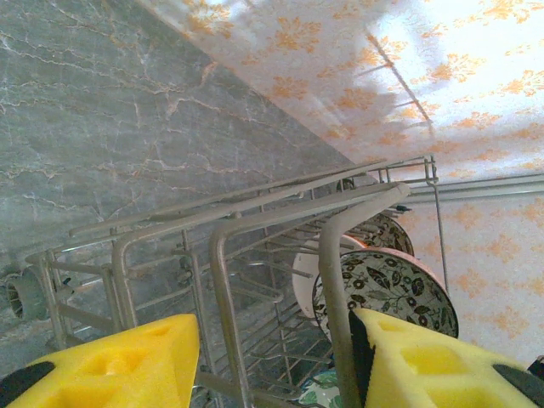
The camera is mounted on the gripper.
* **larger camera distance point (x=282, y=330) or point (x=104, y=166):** point (x=282, y=330)
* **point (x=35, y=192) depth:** 24.0 centimeters
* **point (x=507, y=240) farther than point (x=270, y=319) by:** 25.1 centimeters
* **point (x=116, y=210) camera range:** 28.6 centimeters
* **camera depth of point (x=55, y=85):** 25.6 centimeters
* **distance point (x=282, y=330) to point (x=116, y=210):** 26.2 centimeters
